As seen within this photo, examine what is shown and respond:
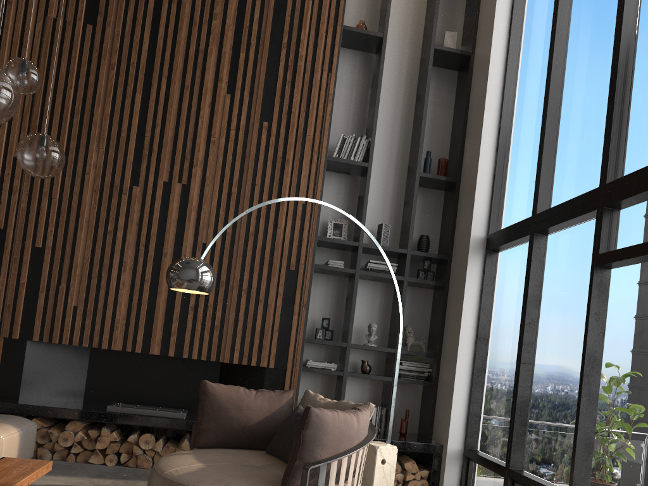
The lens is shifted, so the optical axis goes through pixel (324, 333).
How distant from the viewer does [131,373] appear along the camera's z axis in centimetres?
551

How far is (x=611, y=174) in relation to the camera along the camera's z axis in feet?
11.9

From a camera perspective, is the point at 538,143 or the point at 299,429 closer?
the point at 299,429

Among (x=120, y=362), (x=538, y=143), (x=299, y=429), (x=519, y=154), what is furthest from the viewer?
(x=120, y=362)

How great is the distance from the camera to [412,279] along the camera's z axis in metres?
5.67

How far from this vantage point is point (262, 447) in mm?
4241

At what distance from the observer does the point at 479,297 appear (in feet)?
17.5

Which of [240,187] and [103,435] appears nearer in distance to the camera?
[103,435]

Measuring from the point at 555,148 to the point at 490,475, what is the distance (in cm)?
280

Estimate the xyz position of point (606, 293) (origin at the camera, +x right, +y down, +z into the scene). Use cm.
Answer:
(186, -26, 365)

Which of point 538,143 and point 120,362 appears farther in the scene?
point 120,362

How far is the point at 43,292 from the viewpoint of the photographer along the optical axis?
16.3 ft

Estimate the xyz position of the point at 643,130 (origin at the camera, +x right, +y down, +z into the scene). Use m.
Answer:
(2.01, -1.28, 3.49)

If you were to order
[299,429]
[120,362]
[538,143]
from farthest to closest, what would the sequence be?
[120,362]
[538,143]
[299,429]

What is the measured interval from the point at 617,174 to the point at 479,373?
2212 millimetres

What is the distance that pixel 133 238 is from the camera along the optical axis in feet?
16.7

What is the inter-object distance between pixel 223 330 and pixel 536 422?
2.85 meters

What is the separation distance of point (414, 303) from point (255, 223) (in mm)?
1935

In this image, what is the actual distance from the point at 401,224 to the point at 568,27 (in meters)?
2.29

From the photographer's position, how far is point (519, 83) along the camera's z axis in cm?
531

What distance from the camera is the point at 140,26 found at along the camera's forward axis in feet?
16.8

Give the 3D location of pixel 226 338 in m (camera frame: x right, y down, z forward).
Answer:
(-0.91, 0.05, 5.21)

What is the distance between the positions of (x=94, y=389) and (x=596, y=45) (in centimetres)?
523
